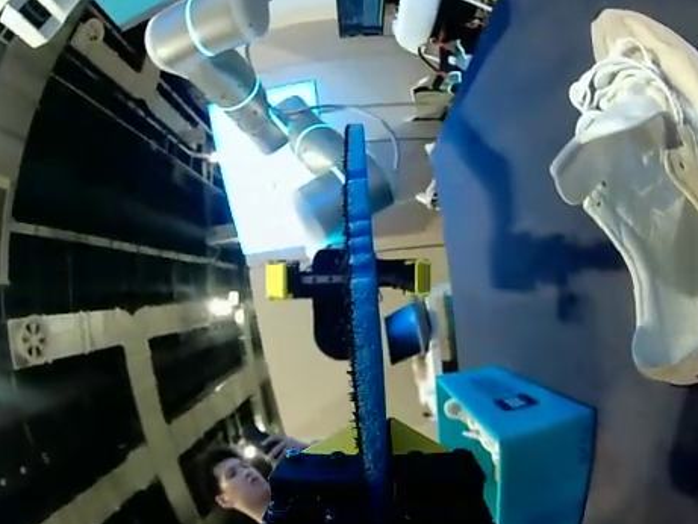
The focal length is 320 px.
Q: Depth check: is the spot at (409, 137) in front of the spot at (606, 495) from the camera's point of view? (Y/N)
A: N
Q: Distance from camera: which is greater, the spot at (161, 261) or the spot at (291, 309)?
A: The spot at (161, 261) is further.
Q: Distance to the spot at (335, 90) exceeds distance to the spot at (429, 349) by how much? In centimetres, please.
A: Roughly 55 centimetres farther from the camera.
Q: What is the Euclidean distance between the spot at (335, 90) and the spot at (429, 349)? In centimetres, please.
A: Around 198 centimetres.
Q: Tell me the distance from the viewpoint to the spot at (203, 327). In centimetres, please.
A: 487 centimetres, roughly.
